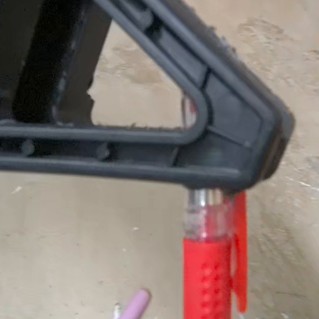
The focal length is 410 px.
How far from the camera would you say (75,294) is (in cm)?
29.3

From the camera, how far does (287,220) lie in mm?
351

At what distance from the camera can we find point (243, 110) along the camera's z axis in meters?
0.071

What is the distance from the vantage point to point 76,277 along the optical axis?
30.1 centimetres

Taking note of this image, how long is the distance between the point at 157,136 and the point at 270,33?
0.546 m

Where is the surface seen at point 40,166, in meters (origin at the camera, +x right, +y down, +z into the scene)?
(-0.023, 0.001, 0.083)

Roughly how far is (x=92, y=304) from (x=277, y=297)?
13.5 centimetres

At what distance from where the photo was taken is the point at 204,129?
7.3 cm

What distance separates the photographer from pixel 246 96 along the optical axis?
7.0cm

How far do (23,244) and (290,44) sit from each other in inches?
16.85

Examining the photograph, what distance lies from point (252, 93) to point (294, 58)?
503mm

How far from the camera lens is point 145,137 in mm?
77

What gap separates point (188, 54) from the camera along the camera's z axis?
74mm

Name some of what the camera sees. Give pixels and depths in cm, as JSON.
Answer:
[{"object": "red gel pen", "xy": [207, 304], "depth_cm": 8.4}]

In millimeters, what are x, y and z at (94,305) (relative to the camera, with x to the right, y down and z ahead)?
(-43, 93, 289)
